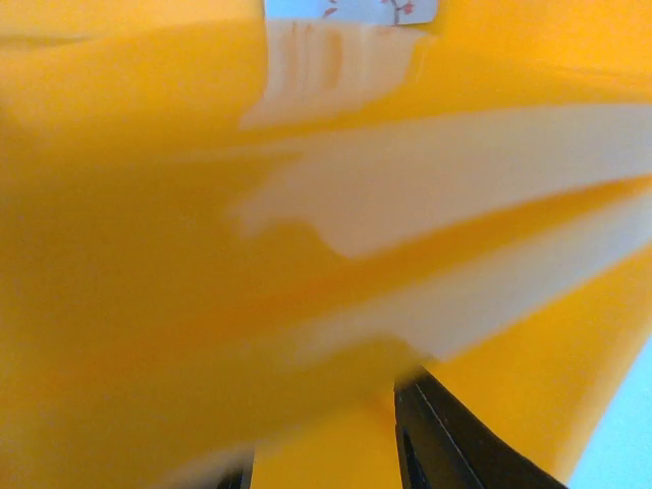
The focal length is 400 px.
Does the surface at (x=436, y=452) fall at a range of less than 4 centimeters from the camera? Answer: No
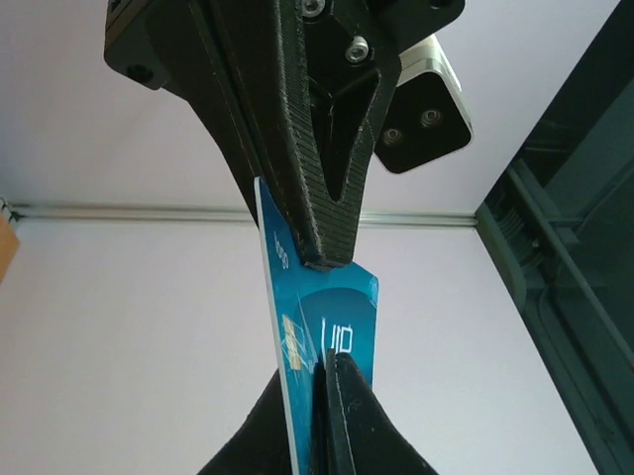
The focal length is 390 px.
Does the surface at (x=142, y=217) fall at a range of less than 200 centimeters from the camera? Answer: Yes
